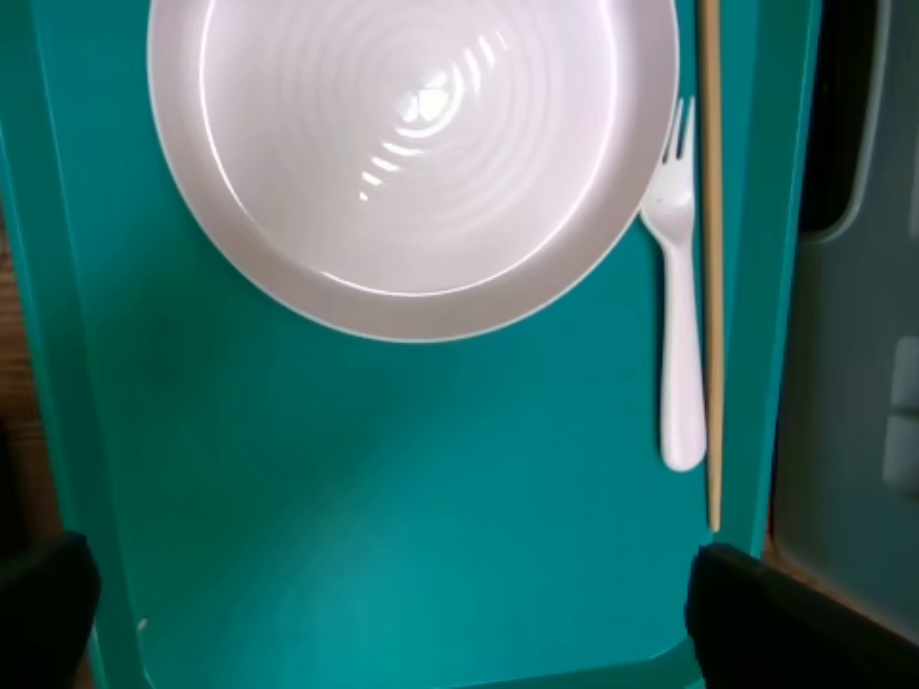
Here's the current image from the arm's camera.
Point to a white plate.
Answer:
(412, 155)
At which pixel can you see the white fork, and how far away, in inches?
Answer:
(676, 305), 10.2 inches
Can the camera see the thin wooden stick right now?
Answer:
Yes.
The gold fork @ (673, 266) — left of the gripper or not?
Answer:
Can't see any gold fork.
